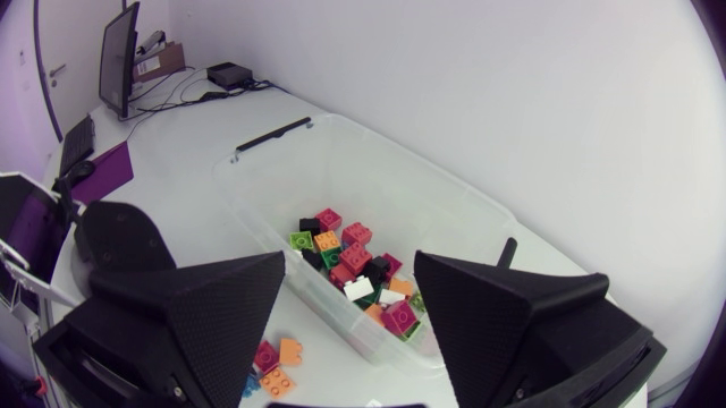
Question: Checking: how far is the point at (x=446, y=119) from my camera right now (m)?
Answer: 0.519 metres

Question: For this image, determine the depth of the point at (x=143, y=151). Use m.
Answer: 0.534 metres

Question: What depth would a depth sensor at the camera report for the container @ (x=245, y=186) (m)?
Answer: 0.287 metres

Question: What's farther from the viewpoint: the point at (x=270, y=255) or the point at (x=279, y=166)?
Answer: The point at (x=279, y=166)

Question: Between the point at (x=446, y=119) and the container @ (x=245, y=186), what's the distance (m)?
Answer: 0.429 metres

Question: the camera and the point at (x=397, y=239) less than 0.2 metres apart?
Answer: No

